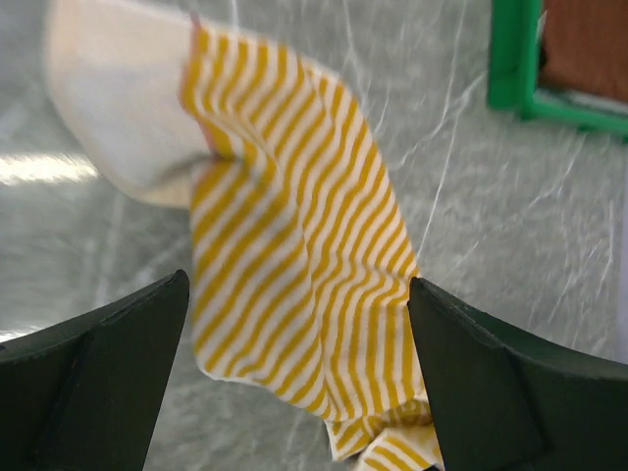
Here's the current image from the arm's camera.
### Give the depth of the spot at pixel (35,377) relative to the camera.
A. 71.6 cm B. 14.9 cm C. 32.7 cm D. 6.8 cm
D

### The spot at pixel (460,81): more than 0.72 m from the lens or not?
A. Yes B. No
B

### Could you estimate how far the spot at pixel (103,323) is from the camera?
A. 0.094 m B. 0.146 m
A

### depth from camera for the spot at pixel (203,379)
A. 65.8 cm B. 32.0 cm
B

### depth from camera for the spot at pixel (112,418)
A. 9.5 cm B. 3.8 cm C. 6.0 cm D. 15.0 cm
A

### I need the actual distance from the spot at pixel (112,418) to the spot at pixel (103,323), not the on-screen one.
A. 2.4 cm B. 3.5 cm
A

